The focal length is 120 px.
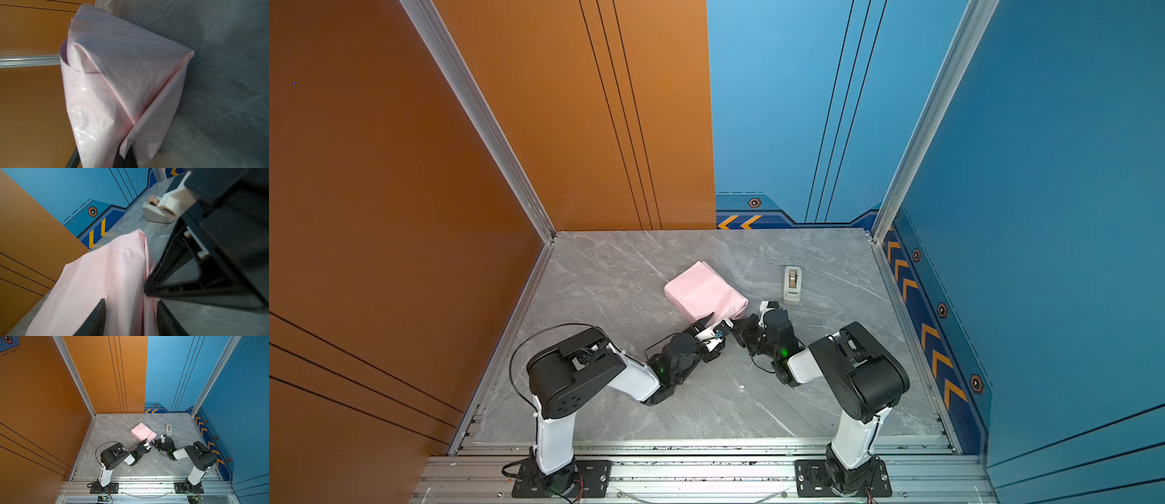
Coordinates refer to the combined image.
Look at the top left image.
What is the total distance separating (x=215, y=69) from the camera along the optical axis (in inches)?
3.29

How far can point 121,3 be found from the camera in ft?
0.690

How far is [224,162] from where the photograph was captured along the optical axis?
8.5 centimetres

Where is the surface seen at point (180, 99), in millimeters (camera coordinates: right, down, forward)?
(42, 13, 112)

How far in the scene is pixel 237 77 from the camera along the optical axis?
0.073m

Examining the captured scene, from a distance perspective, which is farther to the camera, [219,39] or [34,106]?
[34,106]

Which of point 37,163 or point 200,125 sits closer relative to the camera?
point 200,125

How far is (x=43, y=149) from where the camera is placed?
0.563 metres

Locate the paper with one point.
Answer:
(115, 72)

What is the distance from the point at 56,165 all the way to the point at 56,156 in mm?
41

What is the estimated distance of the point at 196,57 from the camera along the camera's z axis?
0.094 m

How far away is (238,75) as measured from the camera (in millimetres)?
73

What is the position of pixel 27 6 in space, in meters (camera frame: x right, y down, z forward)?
(-0.382, -0.260, 0.382)

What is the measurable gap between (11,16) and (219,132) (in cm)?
65.9

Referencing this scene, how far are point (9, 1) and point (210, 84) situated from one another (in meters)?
0.601

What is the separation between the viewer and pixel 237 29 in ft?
0.232

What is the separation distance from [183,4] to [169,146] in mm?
132
